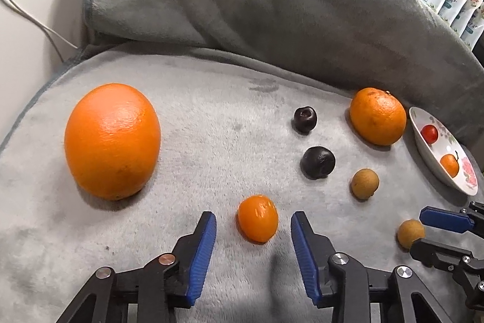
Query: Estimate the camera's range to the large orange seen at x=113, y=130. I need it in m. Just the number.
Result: 0.095
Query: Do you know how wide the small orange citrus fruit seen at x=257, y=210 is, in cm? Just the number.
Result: 2.4
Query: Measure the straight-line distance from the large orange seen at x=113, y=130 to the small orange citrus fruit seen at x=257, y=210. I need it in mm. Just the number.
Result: 91
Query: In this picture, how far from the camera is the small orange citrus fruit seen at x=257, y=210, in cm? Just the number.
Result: 12.6
